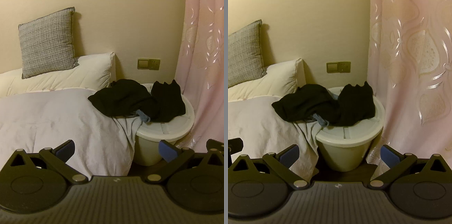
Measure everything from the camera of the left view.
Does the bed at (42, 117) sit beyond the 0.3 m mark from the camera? Yes.
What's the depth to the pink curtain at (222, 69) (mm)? 398 mm.
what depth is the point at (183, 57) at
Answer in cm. 69.2 cm.
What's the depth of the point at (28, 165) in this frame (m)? 0.063 m.
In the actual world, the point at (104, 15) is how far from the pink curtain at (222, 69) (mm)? 729 mm.
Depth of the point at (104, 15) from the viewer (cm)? 63.1 cm.
